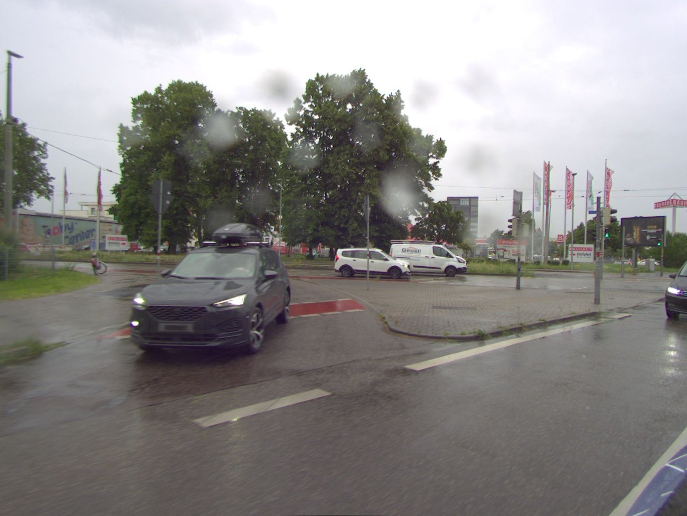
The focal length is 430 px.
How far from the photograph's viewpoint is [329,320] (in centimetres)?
948

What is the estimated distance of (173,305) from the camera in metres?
5.84

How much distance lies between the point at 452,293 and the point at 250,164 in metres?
46.0

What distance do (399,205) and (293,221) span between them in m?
15.1

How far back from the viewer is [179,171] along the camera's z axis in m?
57.4

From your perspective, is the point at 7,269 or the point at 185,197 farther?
the point at 185,197

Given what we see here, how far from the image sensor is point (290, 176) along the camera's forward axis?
2173 inches

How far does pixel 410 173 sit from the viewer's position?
5197cm

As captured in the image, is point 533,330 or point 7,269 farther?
point 7,269

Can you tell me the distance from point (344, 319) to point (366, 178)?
3882 cm

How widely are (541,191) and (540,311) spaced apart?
165 feet

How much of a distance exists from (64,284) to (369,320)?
1204cm

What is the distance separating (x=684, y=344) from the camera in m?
7.44

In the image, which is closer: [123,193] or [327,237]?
[327,237]

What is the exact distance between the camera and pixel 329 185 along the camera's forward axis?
171ft

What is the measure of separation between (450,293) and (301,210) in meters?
34.2

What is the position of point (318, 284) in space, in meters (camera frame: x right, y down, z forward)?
(-1.15, 1.15, 19.67)

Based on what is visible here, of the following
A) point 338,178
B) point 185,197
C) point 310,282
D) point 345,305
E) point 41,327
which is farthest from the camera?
point 185,197

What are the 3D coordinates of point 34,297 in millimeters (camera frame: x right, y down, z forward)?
(-8804, 1082, 12047)

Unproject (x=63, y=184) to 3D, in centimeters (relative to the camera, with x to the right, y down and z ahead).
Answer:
(-4057, -1020, 6103)

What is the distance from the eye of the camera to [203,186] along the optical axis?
180 feet

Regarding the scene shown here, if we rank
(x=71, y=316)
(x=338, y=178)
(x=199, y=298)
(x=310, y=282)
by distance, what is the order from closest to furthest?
1. (x=199, y=298)
2. (x=71, y=316)
3. (x=310, y=282)
4. (x=338, y=178)

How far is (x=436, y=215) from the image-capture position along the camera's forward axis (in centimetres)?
5866
